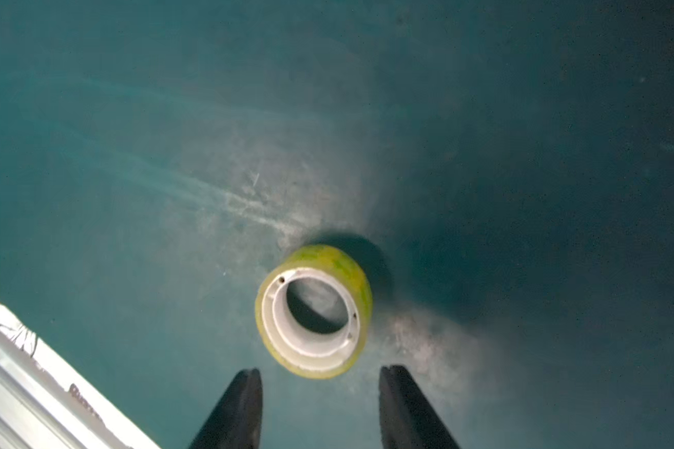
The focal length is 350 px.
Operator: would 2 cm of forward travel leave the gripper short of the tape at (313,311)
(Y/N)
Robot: Y
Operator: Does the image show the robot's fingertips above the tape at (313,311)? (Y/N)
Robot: N
